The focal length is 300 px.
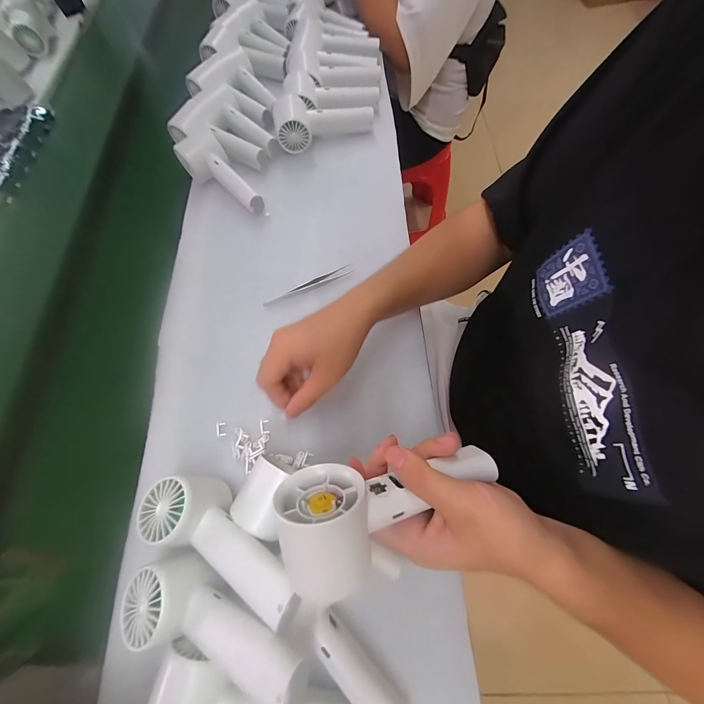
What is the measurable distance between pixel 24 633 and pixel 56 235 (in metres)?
0.630

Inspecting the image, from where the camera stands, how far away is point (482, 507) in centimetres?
18.1

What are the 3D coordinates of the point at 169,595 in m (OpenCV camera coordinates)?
(-0.142, 0.189, 0.229)

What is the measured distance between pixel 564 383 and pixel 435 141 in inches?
31.88

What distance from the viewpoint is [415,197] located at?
4.323 feet

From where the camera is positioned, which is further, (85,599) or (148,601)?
(85,599)

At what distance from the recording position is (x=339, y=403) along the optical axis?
1.124ft

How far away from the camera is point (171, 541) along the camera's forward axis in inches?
9.55

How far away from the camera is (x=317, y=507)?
185 mm

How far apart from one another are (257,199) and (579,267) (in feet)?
1.290

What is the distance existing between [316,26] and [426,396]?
2.253 ft

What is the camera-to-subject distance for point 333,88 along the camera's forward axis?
1.580ft

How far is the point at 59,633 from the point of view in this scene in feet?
0.974

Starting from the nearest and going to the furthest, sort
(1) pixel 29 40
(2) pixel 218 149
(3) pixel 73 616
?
(3) pixel 73 616 → (2) pixel 218 149 → (1) pixel 29 40

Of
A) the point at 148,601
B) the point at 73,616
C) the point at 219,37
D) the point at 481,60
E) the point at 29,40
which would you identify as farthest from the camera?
the point at 481,60

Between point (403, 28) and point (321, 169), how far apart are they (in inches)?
13.83

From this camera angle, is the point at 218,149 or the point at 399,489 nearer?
the point at 399,489

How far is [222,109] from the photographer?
45.8 cm

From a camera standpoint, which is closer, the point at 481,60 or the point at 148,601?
the point at 148,601

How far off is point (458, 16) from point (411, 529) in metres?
0.919

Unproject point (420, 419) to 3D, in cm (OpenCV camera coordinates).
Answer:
(7.8, 7.7, 33.6)

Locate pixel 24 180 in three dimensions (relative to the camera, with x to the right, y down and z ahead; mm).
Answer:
(-575, -301, 519)

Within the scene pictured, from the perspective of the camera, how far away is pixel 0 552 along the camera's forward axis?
31.7 centimetres
